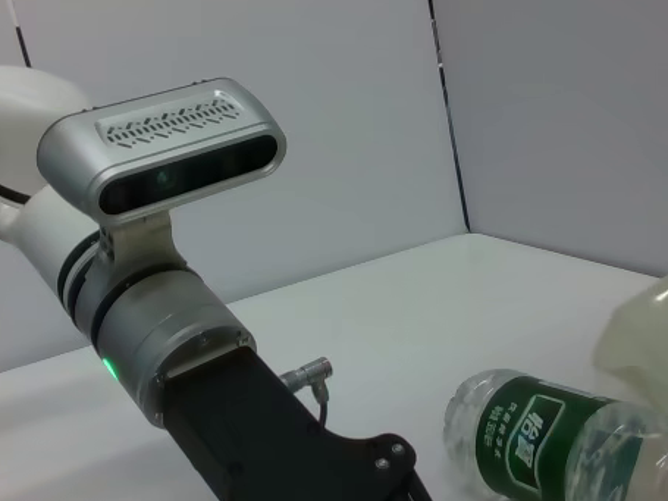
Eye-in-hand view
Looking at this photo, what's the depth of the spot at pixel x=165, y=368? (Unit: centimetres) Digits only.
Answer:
36.4
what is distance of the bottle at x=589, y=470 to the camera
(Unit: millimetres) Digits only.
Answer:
377
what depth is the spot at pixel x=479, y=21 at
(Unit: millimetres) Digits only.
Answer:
852
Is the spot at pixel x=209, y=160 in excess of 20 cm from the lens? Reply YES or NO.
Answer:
YES.
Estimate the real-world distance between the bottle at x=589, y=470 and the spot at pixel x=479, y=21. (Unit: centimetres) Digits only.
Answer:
56.7
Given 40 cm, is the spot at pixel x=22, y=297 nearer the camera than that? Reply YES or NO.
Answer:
NO.
